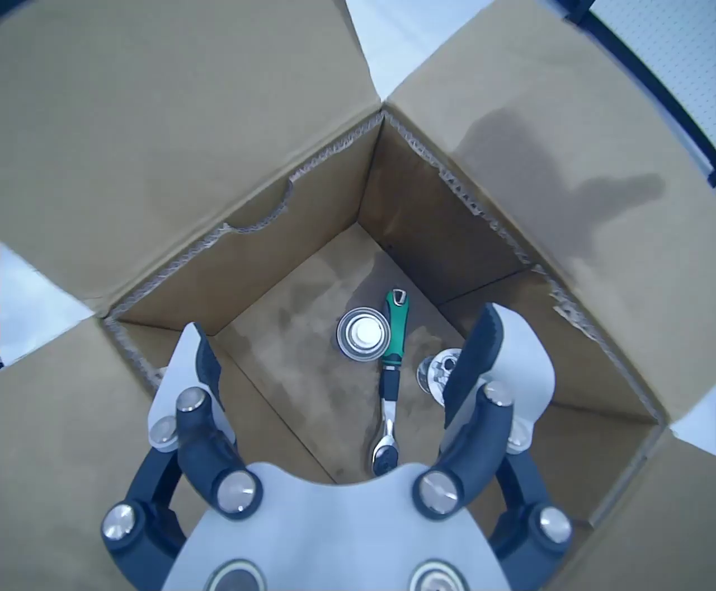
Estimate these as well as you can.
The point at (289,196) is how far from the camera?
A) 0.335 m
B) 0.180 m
B
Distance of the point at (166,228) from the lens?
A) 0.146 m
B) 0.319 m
A
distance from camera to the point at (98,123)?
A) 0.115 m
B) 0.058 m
A
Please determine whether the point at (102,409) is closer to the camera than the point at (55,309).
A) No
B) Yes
B
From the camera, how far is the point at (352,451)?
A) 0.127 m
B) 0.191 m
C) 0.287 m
C
